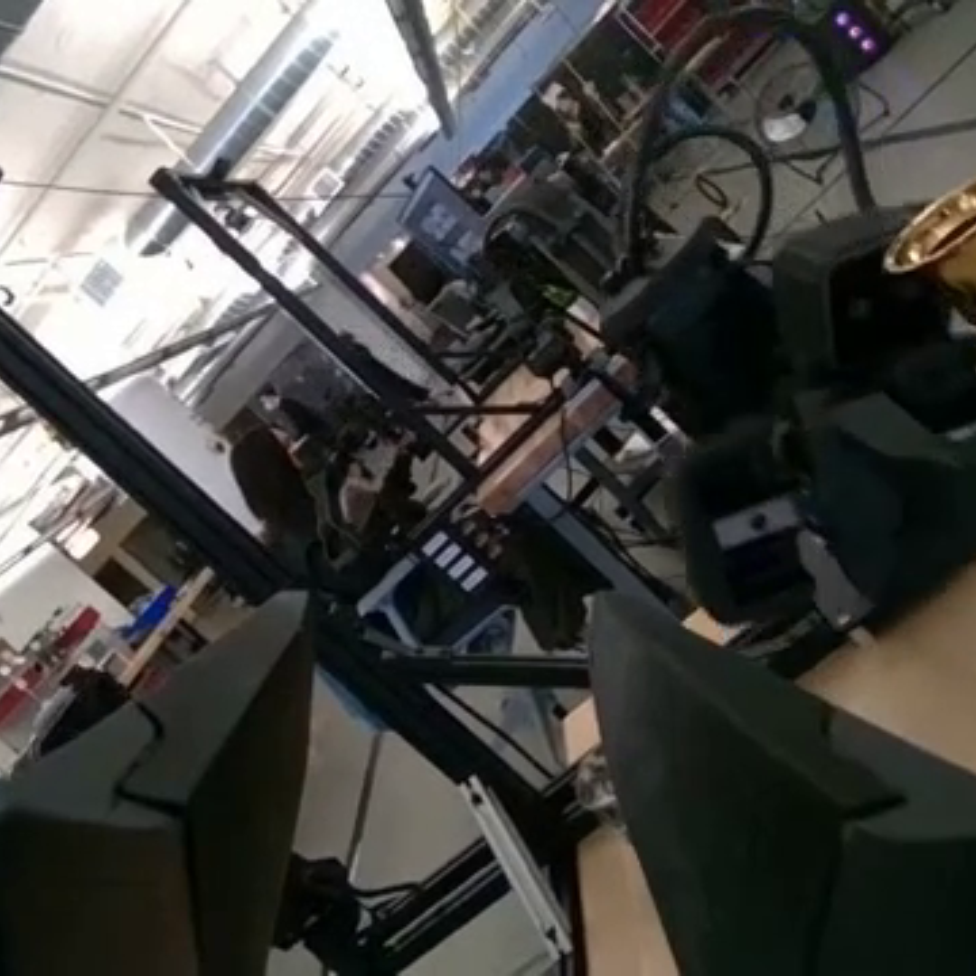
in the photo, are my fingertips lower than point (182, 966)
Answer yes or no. No.
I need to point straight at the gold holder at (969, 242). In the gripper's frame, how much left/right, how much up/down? Right 5.5 in, then up 1.4 in.
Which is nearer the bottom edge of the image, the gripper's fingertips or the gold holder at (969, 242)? The gripper's fingertips.
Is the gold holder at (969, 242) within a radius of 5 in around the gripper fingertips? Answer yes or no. No.
